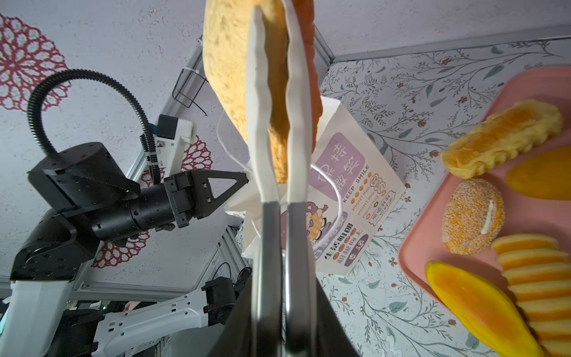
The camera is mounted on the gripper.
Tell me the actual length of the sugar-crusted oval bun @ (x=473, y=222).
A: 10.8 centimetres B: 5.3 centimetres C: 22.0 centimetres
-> A: 10.8 centimetres
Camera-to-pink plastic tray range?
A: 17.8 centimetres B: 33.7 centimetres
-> B: 33.7 centimetres
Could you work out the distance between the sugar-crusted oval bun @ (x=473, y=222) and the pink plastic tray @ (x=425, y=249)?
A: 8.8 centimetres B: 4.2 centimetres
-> A: 8.8 centimetres
